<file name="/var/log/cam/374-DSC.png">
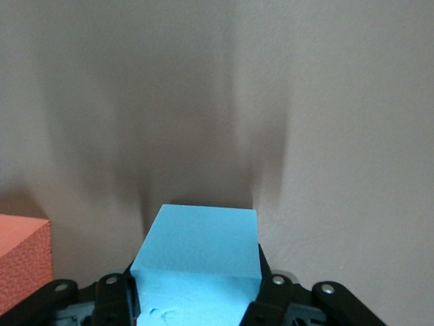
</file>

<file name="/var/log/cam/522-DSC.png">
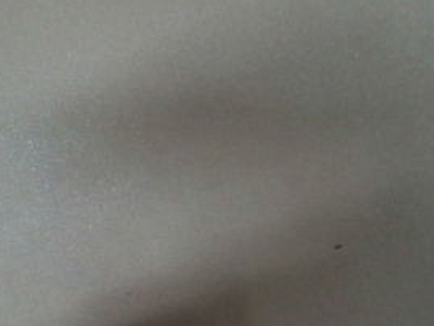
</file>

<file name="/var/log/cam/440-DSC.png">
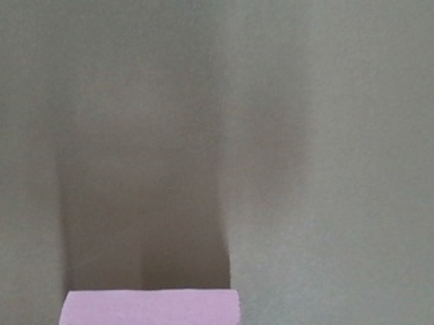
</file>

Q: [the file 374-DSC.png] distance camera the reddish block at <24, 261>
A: about 15.8 cm
